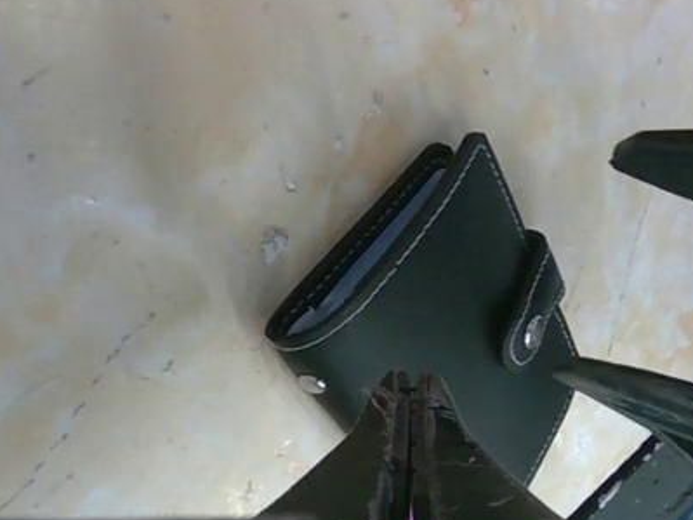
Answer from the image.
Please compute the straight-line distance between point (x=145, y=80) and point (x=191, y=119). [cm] I get 1.2 cm.
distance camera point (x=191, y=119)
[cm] It's about 15.7 cm away.
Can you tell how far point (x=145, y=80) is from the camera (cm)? The depth is 14.9 cm.
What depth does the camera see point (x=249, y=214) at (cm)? 17.0 cm, roughly.
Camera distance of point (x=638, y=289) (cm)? 29.6 cm from the camera.
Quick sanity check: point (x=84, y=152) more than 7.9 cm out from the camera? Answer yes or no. yes
